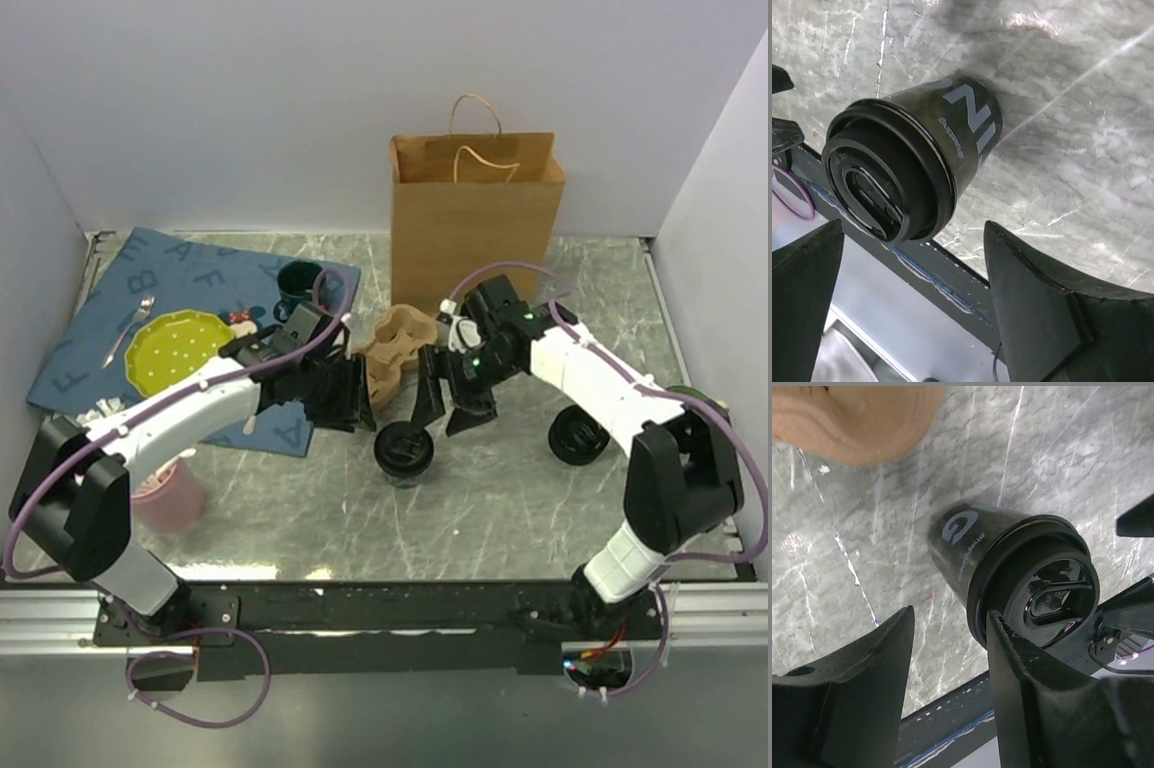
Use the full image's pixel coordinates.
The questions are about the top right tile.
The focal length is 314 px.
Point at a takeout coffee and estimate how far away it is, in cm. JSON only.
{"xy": [913, 163], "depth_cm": 15.3}
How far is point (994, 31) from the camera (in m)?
0.199
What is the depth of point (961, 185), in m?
0.171
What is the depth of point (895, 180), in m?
0.151
